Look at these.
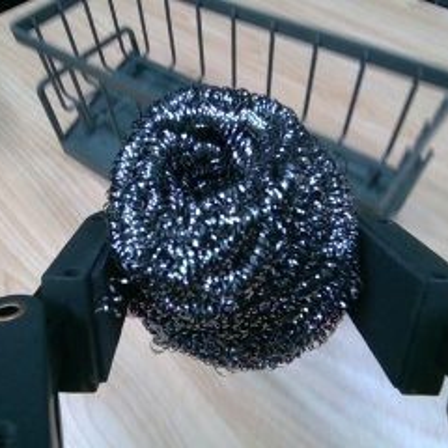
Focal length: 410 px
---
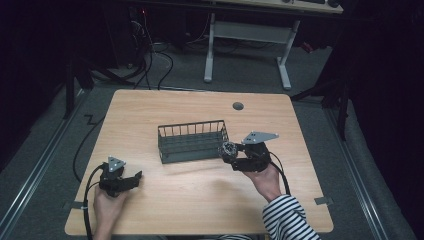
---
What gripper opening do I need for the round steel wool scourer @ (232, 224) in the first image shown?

About 0.051m.

